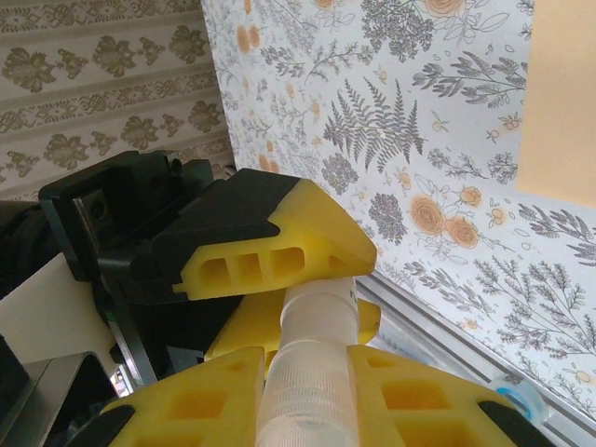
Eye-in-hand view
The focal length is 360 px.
farther from camera: the envelope located at (559, 102) than the point at (104, 155)? (yes/no)
No.
is the cap located at (307, 414) further away than 49 millimetres from cam
(yes/no)
Yes.
How distant is the cap located at (307, 414) from the glue stick located at (321, 302), in mm? A rough figure will do. Tell me briefly.
Looks like 40 millimetres.
how far is the envelope located at (559, 102) from the point at (104, 155) in real life
[mm] A rough figure will do. Tell me briefly.
Around 724 millimetres.
Please compare the glue stick located at (321, 302) and the point at (233, 74) and say which is nearer to the camera. Tell me briefly.
The glue stick located at (321, 302) sits closer.
I'd like the distance from the camera to the point at (294, 39). [mm] A rough figure will do. Tell me briefly.
434 millimetres.
Which is farther out, the point at (562, 232) or the point at (393, 162)? Tell me briefly.
That would be the point at (393, 162).
